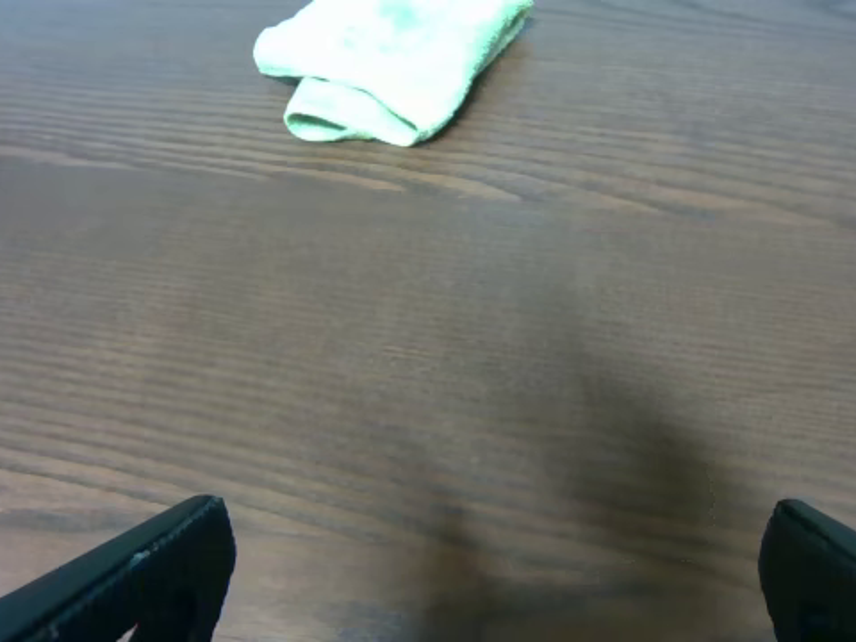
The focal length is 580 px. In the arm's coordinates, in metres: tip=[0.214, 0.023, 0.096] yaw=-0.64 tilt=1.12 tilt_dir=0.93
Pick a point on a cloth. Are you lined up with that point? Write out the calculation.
Cloth: pixel (389, 56)
Going straight down, the gripper lands at: (489, 640)
Offset right in the image ≈ -0.059 m
Offset up in the image ≈ 0.297 m
Image right, in the arm's axes = (cos(yaw), sin(yaw)) = (cos(-0.64), sin(-0.64)) = (0.802, -0.597)
Image up, in the arm's axes = (-sin(yaw), cos(yaw)) = (0.597, 0.802)
Move = offset right × image right + offset up × image up = -0.059 × (0.802, -0.597) + 0.297 × (0.597, 0.802) = (0.130, 0.273) m
New position = tip + move = (0.214, 0.023) + (0.130, 0.273) = (0.344, 0.296) m
Distance to move = √(0.130² + 0.273²) = 0.302 m
Lined up (within 0.02 m)? 0.302 ≥ 0.02, so no
